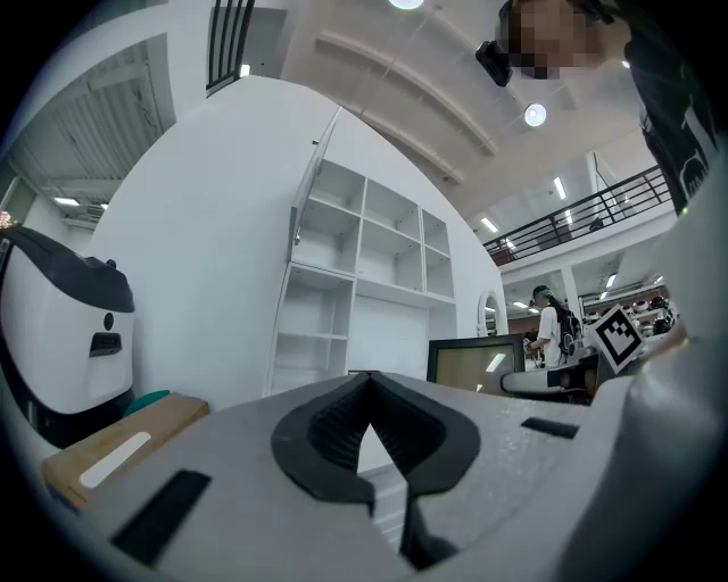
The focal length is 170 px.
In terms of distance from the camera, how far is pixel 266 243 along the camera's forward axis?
0.807m

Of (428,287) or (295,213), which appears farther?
(428,287)

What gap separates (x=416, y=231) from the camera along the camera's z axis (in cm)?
104.1

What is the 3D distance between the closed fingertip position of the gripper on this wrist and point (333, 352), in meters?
0.711

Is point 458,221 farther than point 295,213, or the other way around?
point 458,221

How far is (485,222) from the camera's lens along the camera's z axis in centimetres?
363.9

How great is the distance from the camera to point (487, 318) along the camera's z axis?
1.786 metres

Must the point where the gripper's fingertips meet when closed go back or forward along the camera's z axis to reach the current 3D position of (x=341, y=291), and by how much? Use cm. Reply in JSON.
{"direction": "forward", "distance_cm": 70.9}

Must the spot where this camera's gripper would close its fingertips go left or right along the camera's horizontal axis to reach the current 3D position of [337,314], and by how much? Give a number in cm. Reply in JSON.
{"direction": "left", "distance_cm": 14.3}

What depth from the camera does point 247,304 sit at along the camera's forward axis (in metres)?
0.715

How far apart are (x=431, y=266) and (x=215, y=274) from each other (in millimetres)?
1342

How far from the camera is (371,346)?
95.7 centimetres

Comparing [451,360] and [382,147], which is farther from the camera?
[382,147]

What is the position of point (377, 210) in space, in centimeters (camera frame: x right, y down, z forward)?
(8.3, -55.9, 113.7)

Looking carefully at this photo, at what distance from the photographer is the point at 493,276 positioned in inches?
80.26

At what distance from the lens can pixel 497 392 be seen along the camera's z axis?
0.184 m

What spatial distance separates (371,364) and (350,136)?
1.850 m

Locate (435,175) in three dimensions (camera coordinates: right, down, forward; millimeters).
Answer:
(1529, -2523, 3201)

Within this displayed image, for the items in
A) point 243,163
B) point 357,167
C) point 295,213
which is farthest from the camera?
point 357,167

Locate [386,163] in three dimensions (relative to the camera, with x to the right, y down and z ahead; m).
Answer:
(0.197, -1.198, 1.389)

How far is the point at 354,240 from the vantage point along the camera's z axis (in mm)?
828

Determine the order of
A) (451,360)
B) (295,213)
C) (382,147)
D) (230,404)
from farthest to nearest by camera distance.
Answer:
(382,147) > (230,404) > (295,213) > (451,360)

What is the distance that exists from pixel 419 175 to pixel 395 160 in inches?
13.08

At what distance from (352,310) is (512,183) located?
477.7cm

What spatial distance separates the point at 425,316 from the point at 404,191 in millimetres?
1109

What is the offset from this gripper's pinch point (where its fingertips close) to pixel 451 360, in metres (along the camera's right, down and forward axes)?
(0.132, 0.062, 0.142)

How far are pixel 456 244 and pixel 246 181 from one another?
1.881 meters
